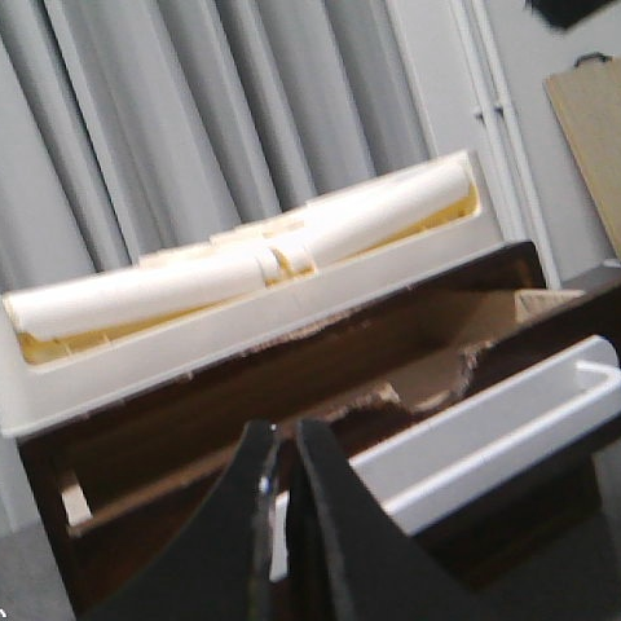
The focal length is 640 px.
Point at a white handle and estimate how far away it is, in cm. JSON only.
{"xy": [577, 400], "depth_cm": 27.5}
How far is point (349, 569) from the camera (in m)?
0.069
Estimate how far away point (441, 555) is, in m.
0.405
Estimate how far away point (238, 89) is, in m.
0.937
